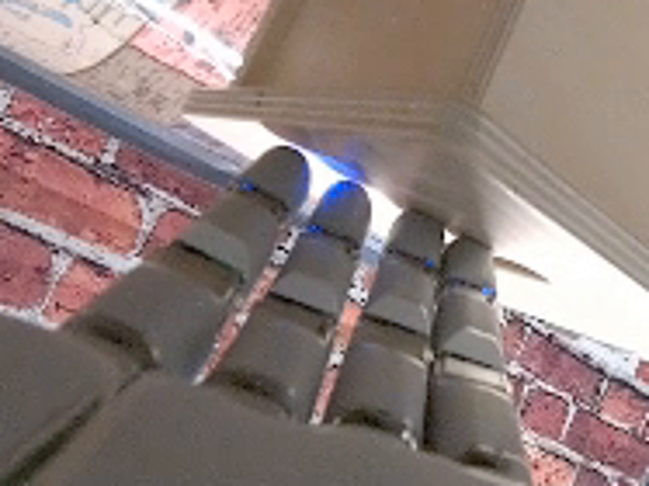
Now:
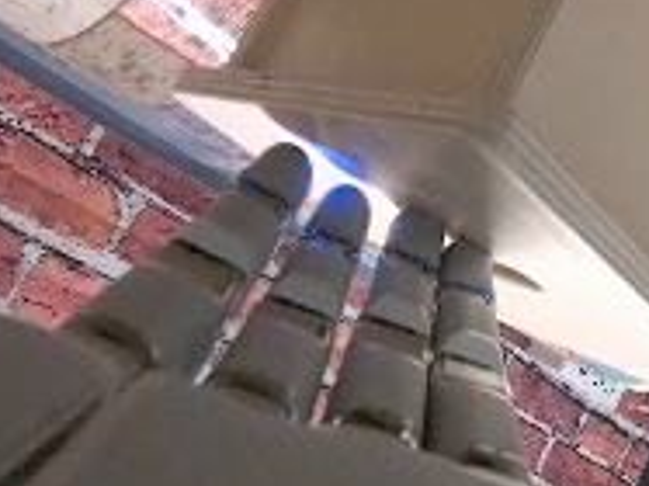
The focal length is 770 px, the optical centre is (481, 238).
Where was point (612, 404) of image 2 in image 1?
[630, 371]
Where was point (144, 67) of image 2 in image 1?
[157, 91]
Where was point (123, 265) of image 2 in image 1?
[137, 267]
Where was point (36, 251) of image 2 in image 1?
[65, 260]
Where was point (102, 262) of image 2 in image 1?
[127, 265]
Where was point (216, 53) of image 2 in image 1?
[224, 74]
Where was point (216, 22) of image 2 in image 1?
[224, 43]
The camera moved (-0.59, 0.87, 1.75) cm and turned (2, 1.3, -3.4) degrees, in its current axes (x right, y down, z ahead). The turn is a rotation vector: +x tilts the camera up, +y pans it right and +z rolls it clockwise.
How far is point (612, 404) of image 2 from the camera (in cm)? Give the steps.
Match in image 1: (630, 371)
Lens distortion: small, but non-square pixels can throw off triangulation
Depth ≈ 123.5 cm
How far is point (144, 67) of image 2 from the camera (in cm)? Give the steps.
Match in image 1: (157, 91)
Lens distortion: small, but non-square pixels can throw off triangulation
Depth ≈ 31.8 cm
